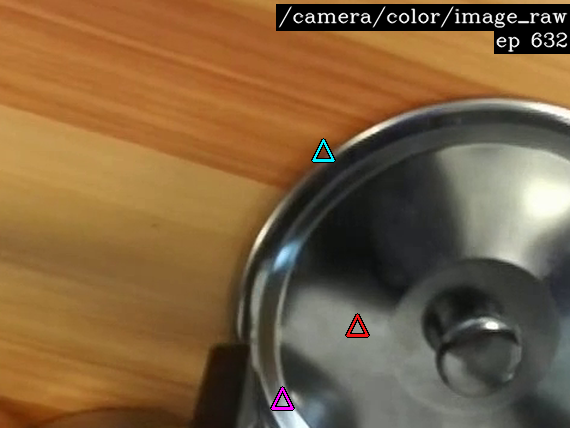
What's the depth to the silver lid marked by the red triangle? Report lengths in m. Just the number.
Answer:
0.178
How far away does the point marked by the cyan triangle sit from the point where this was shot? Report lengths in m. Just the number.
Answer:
0.169
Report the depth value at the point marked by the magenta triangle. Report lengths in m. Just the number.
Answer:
0.182
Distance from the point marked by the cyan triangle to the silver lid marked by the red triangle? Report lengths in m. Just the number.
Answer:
0.037
